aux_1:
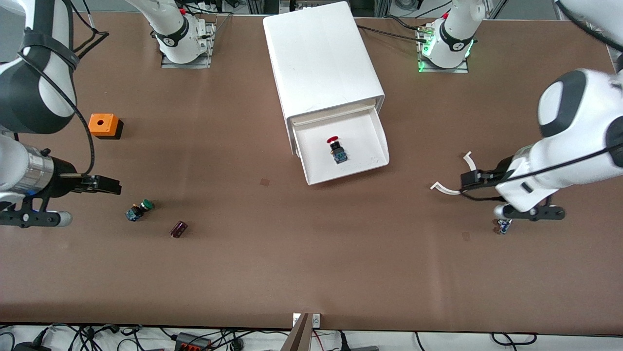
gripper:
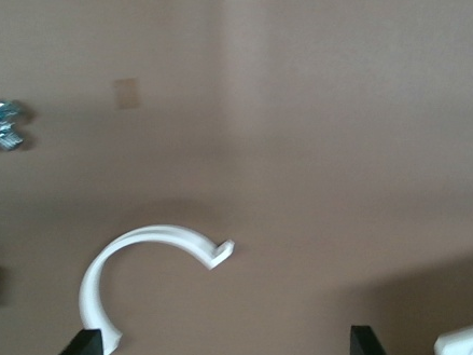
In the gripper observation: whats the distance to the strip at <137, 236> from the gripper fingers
about 29.6 centimeters
